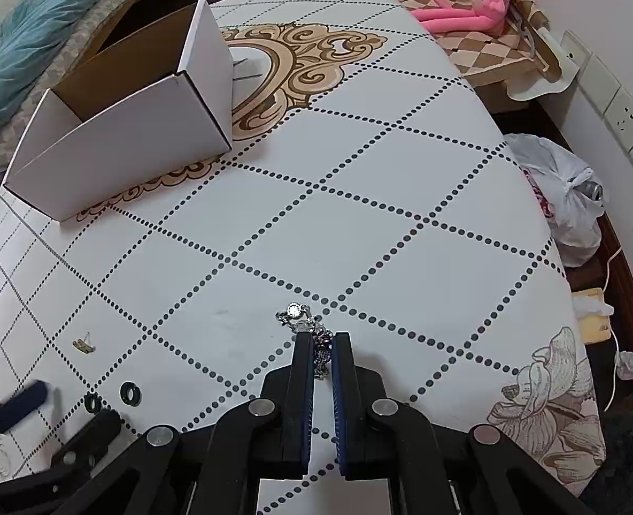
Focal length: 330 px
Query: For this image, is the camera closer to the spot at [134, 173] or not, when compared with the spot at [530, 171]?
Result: Yes
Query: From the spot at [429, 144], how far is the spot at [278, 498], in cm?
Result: 20.6 centimeters
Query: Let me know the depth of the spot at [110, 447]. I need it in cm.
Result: 14.6 centimeters
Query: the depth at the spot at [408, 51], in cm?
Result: 21.5 centimeters
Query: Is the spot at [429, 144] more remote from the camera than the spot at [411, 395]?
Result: Yes
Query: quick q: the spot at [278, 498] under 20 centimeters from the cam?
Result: Yes
